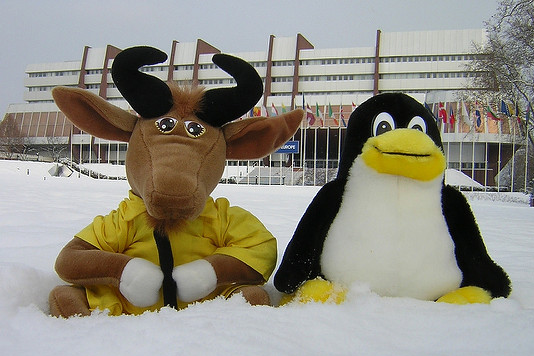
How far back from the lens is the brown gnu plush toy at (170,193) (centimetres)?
80.2
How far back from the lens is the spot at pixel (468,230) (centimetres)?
87.6
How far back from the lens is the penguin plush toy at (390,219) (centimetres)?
84.3
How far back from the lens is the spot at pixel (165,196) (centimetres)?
80.2
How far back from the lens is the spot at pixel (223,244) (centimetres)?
90.8
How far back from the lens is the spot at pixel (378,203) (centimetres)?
85.3
